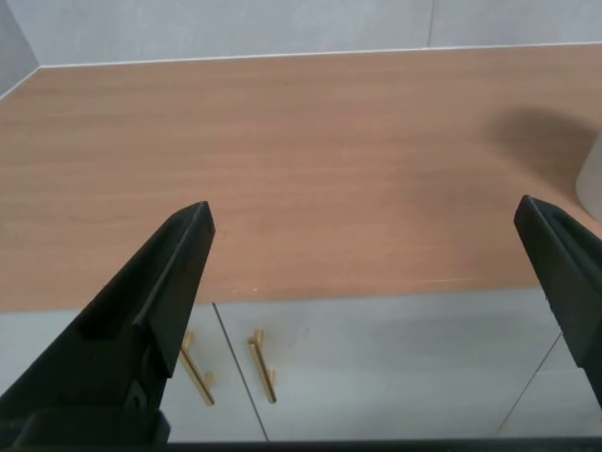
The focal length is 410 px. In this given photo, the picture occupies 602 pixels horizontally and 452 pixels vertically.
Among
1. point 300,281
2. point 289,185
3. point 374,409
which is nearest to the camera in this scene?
point 300,281

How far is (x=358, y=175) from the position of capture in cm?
52.3

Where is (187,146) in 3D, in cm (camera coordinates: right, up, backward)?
(-16.1, 11.4, -59.9)

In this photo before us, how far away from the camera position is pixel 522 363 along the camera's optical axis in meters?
0.530

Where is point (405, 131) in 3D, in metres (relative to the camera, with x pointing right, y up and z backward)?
(0.156, 0.141, -0.598)

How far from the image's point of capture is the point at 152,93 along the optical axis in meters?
0.739

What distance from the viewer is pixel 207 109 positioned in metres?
0.680

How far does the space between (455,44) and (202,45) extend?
1.697 ft

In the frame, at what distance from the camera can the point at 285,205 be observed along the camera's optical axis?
487mm

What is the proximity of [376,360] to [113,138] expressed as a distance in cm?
49.2

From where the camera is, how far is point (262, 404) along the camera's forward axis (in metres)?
0.610

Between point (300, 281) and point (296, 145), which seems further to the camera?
point (296, 145)

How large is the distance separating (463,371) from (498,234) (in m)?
0.221

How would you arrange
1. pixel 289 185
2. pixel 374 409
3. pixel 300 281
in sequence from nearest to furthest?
pixel 300 281
pixel 289 185
pixel 374 409

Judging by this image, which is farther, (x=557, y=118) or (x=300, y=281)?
(x=557, y=118)

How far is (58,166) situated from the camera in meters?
0.578

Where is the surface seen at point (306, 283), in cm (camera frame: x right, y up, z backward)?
(0.6, -5.6, -39.9)

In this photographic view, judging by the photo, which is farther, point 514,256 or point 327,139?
point 327,139

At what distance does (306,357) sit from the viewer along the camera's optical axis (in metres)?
0.494

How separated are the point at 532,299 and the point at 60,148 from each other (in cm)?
65.3

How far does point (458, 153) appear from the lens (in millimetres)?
549

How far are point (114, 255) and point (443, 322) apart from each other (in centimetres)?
36.0

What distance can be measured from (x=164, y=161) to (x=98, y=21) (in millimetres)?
427
